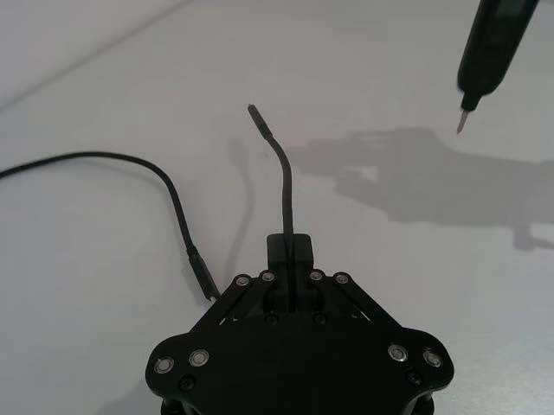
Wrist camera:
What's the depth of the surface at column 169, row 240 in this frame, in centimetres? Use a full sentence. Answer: The range from the camera to the surface at column 169, row 240 is 23.1 cm.
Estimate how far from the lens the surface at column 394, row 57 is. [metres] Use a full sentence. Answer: From the viewpoint of this photo, the surface at column 394, row 57 is 0.416 m away.
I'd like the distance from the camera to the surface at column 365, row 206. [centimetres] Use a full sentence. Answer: The z-distance from the camera to the surface at column 365, row 206 is 25.3 cm.
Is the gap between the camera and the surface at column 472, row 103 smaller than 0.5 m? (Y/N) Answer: Y
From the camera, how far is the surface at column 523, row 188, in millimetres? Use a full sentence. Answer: The estimated depth of the surface at column 523, row 188 from the camera is 257 mm.
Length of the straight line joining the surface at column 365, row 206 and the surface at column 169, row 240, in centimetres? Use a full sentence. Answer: The Euclidean distance from the surface at column 365, row 206 to the surface at column 169, row 240 measures 14.3 cm.
